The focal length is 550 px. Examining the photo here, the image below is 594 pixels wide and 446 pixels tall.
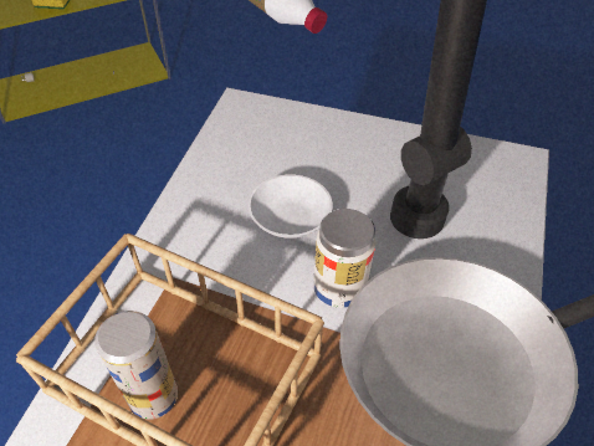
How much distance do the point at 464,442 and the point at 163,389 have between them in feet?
0.998

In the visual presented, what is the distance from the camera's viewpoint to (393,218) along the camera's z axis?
28.65 inches

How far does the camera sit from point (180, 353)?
60.7 centimetres

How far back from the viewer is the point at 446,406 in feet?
1.863

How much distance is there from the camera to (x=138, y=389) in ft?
1.633

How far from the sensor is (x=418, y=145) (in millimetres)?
632

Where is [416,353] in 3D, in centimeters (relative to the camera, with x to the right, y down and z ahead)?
(13.3, 14.5, 60.9)

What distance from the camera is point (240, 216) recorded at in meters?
0.745

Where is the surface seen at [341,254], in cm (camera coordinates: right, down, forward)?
(4.5, 3.2, 57.4)

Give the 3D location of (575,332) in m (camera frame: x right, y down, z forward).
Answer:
(0.711, 0.280, 1.416)

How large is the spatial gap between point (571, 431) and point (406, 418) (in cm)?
89.6

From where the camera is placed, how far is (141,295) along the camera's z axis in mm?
659

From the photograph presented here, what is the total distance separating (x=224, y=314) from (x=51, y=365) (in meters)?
0.902

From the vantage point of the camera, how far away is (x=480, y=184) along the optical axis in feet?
2.598

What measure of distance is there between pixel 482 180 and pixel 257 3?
1.315 feet

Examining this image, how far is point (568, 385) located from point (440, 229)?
246 mm

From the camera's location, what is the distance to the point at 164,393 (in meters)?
0.529
